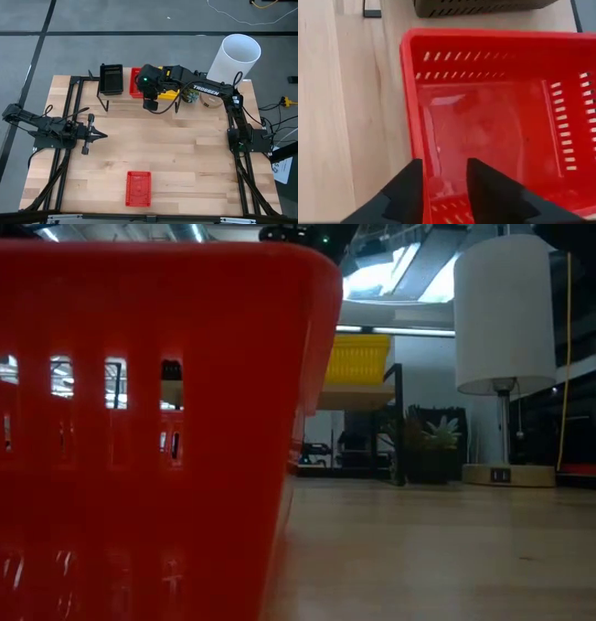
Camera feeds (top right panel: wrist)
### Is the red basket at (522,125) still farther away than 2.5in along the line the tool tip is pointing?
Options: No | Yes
Yes

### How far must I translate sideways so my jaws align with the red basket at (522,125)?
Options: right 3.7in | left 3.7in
right 3.7in

